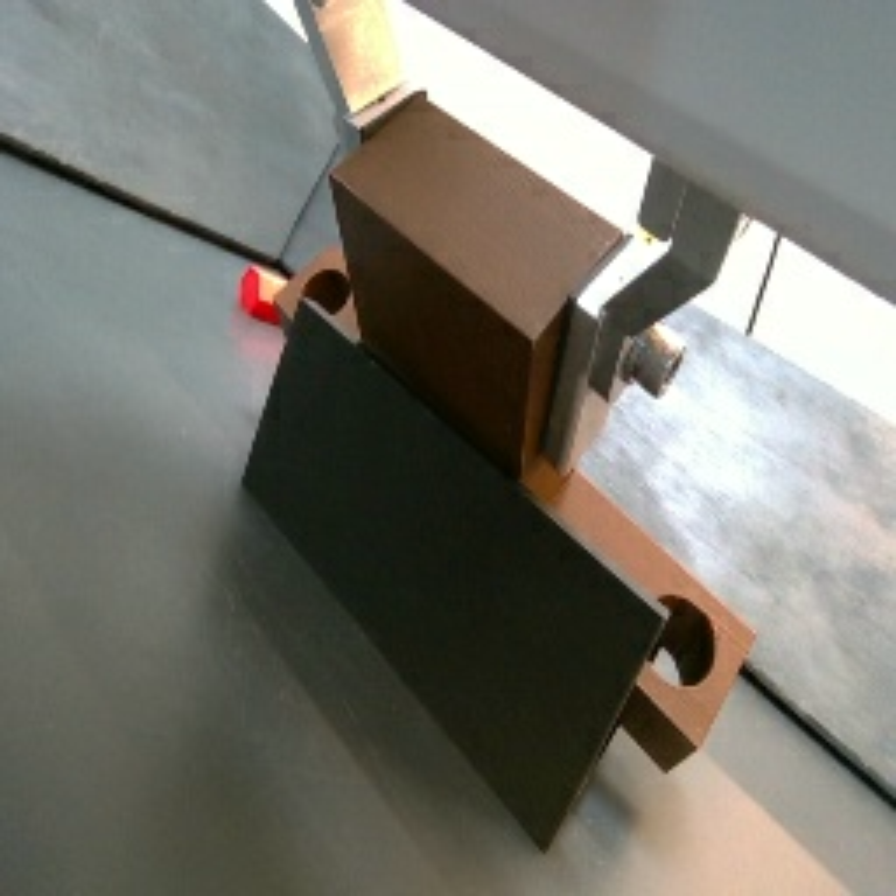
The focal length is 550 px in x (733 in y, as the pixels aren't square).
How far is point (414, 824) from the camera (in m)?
0.108
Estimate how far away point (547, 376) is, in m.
0.118
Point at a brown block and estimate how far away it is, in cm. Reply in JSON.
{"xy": [463, 264], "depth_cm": 11.5}
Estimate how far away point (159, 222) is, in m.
0.396
